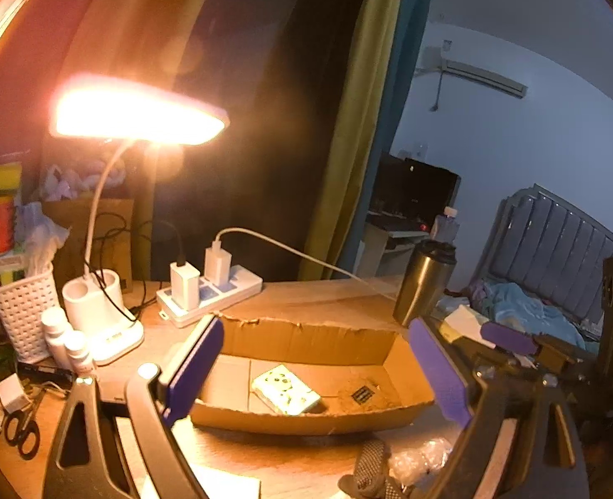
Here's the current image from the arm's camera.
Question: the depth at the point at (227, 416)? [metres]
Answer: 0.181 m or so.

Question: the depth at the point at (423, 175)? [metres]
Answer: 1.669 m or so.

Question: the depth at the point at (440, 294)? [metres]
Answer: 0.428 m or so.

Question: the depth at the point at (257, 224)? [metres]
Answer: 0.911 m or so.

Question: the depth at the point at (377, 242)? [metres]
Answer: 1.250 m or so.

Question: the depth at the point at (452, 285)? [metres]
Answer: 1.928 m or so.

